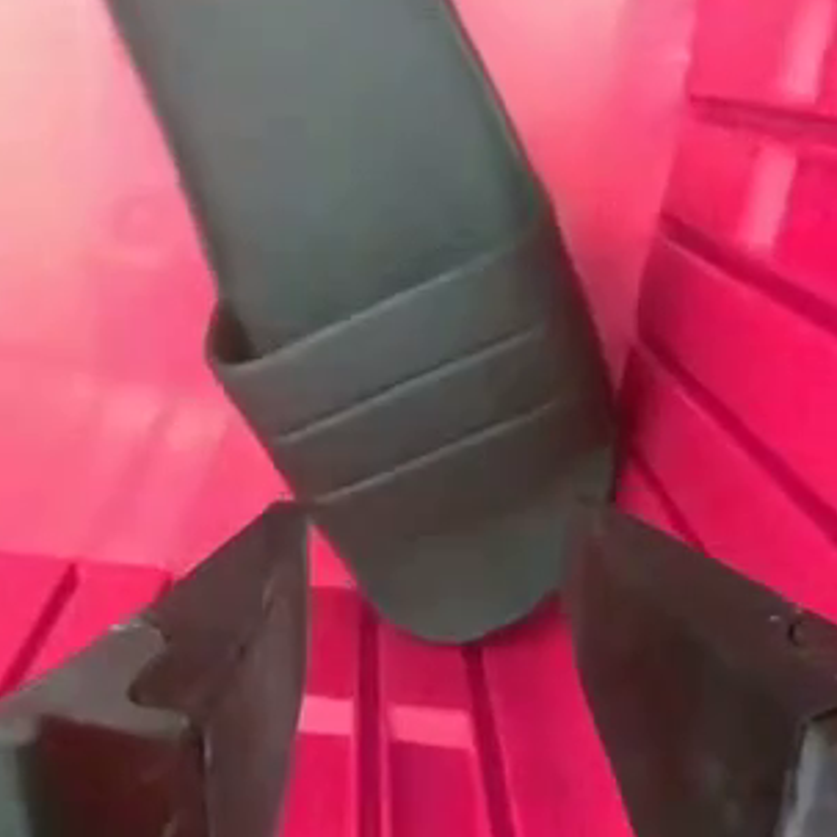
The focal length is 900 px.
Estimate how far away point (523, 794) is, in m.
0.203
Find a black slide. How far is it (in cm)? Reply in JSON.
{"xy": [401, 338], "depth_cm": 20.2}
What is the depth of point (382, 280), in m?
0.225
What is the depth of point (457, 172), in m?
0.218
